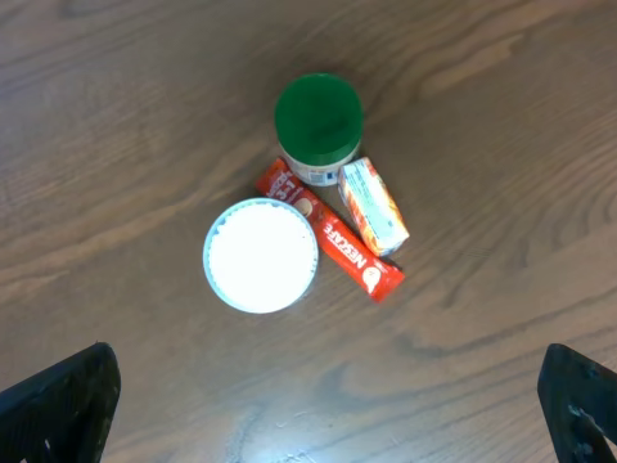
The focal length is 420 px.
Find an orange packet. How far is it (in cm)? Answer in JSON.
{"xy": [377, 275], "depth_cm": 35.2}
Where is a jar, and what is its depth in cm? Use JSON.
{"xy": [318, 115], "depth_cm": 30.5}
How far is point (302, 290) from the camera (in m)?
0.285
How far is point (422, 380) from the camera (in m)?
0.348
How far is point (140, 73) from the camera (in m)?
0.410
